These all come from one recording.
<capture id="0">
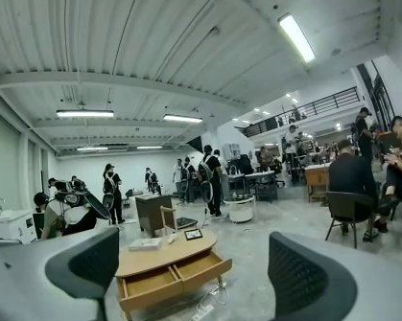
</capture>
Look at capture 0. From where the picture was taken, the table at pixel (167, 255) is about 1.00 m away.
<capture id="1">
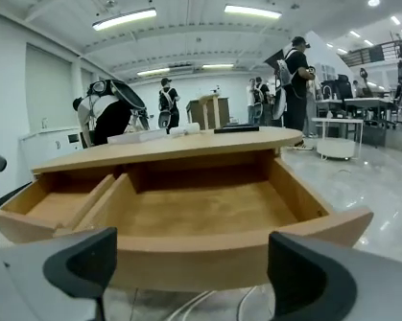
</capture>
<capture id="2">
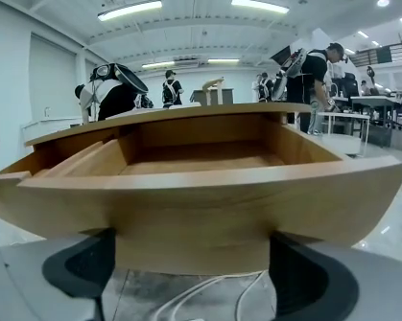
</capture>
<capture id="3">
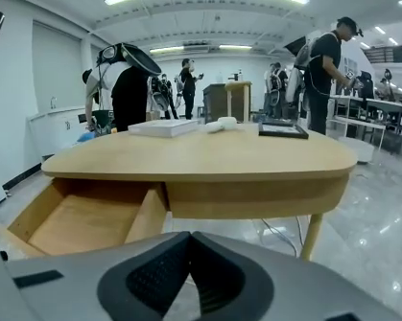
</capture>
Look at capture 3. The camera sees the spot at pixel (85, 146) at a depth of 0.48 m.
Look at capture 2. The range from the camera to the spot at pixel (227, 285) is 0.33 m.
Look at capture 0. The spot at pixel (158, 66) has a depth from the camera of 2.10 m.
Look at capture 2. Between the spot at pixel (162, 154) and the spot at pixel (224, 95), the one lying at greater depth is the spot at pixel (224, 95).
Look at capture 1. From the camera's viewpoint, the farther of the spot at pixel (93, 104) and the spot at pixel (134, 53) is the spot at pixel (134, 53).
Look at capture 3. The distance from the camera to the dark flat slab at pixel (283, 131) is 0.42 m.
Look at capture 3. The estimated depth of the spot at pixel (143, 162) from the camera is 0.28 m.
